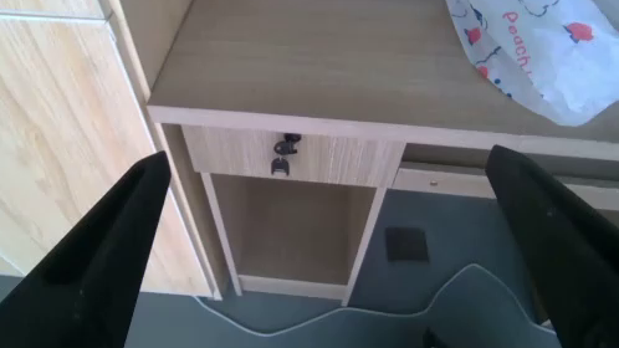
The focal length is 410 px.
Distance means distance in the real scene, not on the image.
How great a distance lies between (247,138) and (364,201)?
0.319 metres

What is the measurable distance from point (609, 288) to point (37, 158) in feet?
2.193

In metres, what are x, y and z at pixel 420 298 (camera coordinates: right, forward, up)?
(0.297, 1.104, -0.337)

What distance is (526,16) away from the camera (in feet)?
1.533

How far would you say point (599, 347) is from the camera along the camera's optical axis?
86 millimetres

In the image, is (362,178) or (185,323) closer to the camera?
(362,178)

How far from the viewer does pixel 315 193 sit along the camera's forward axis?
1.127 m

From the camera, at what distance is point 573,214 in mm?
100

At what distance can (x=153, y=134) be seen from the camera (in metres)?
0.518

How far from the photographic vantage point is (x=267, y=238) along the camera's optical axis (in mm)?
1034

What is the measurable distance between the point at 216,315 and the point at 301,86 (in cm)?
75.8

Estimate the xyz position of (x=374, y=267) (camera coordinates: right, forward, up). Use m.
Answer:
(0.181, 1.150, -0.265)

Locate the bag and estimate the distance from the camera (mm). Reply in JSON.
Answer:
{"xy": [548, 24], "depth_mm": 452}

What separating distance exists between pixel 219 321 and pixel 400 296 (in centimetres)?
48.7

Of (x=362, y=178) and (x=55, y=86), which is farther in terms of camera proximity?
(x=362, y=178)

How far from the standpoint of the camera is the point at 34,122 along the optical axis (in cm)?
50.8

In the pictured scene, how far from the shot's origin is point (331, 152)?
21.51 inches

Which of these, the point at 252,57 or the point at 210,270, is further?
the point at 210,270
